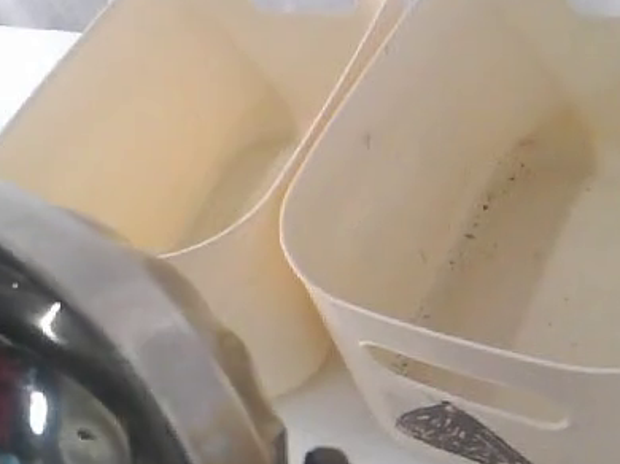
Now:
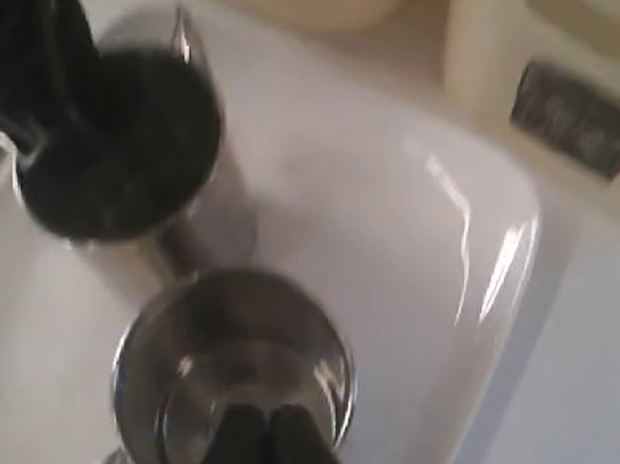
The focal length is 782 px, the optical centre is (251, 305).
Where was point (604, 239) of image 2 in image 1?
out of view
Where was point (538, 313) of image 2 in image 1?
out of view
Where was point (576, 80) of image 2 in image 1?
out of view
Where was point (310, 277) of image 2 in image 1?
out of view
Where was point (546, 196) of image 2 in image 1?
out of view
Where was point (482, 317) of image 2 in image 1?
out of view
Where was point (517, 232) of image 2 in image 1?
out of view
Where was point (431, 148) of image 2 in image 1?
out of view
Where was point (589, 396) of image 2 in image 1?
out of view
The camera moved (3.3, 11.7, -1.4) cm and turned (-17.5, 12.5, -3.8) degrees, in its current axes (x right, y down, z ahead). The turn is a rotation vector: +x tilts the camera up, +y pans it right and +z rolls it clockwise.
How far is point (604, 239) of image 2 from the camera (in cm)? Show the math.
Match in image 1: out of view, so can't triangulate
Depth ≈ 35.3 cm
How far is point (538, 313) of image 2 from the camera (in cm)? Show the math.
Match in image 1: out of view, so can't triangulate
Depth ≈ 34.3 cm
